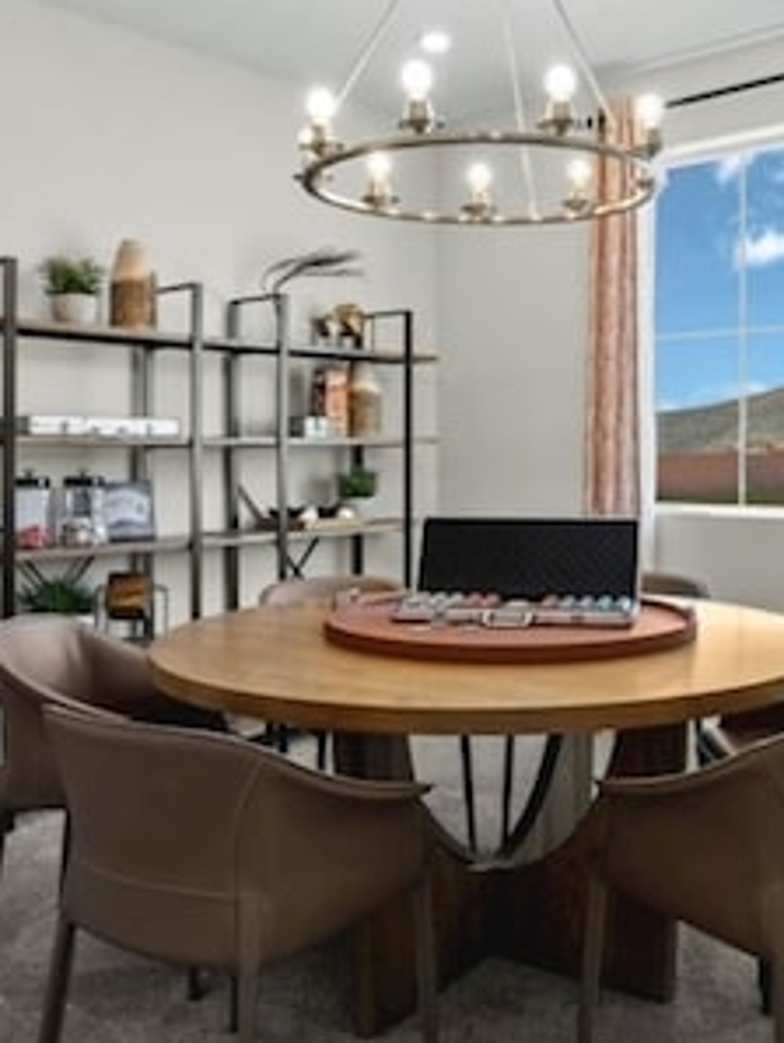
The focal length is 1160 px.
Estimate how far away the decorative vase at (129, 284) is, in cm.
403.9
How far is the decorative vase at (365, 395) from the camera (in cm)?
501.6
